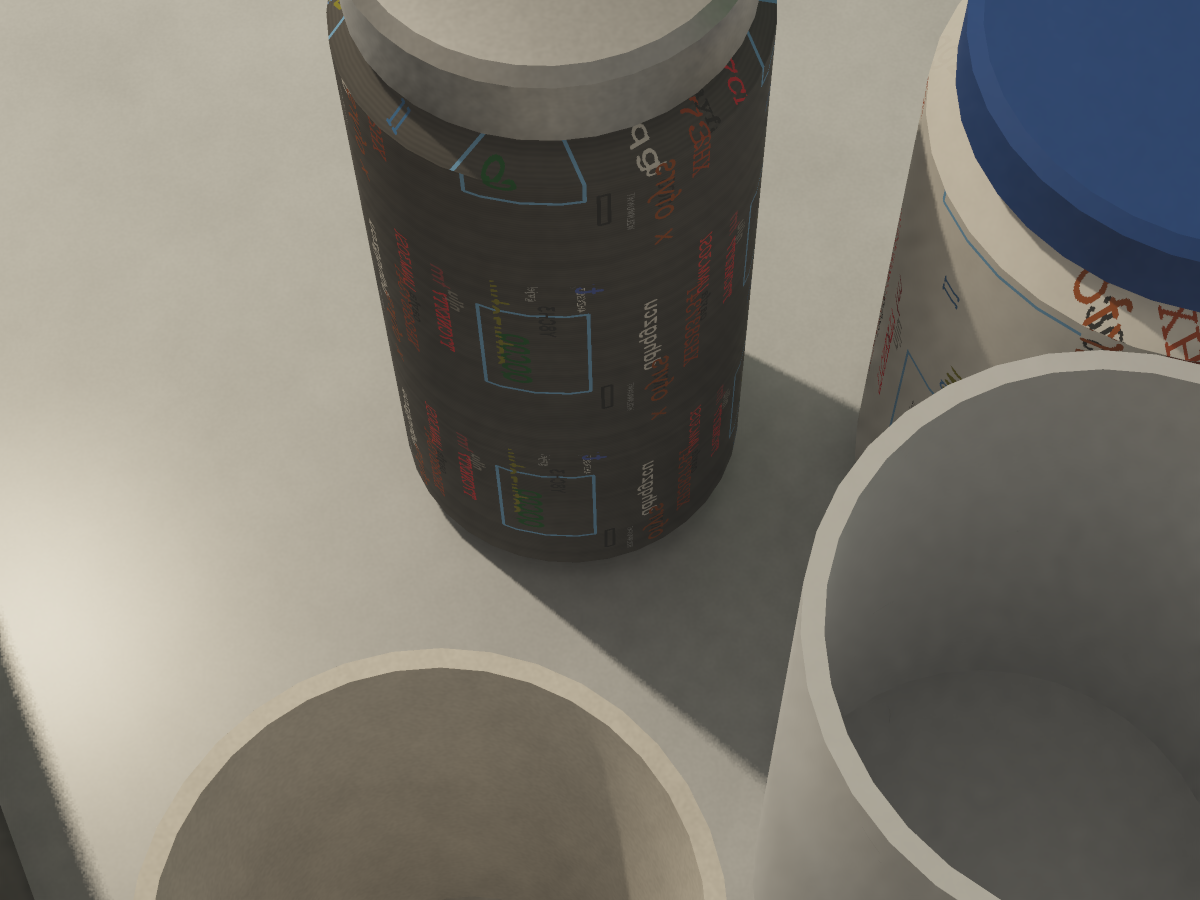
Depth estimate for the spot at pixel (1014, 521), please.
0.316 m.

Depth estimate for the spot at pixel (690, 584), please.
0.384 m.

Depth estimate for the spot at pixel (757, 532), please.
0.389 m.

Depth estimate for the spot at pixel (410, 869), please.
0.341 m.

